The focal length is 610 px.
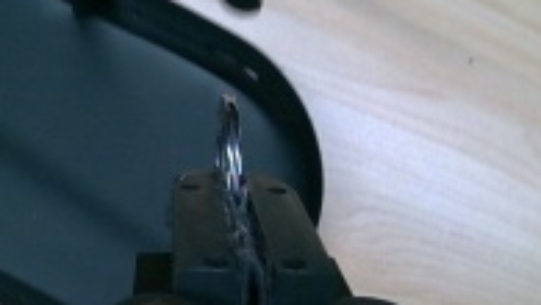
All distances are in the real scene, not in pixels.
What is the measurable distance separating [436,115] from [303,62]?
0.070m

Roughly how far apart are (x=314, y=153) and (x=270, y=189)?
16.4 centimetres

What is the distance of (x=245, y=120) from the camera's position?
29.7 cm

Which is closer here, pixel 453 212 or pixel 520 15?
pixel 453 212

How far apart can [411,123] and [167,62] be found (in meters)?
0.124

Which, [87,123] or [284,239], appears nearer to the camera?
[284,239]

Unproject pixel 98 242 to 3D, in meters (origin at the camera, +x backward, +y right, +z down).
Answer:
(-0.275, -0.081, 0.042)

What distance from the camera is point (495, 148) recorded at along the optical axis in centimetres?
31.5

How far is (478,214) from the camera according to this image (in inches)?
12.08

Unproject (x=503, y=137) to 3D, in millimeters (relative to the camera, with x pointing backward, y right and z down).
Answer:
(-317, 112, -7)

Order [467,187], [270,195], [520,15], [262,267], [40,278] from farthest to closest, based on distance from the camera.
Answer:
[520,15] > [467,187] > [40,278] > [270,195] > [262,267]

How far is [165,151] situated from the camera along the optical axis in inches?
11.35

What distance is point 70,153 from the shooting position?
0.281 metres

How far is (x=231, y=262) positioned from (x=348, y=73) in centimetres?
24.1

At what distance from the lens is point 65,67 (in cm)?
29.0

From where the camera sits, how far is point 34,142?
0.280 m

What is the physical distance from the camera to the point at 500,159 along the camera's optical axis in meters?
0.314

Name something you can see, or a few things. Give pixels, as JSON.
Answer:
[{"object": "small metal ring", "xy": [228, 153]}]
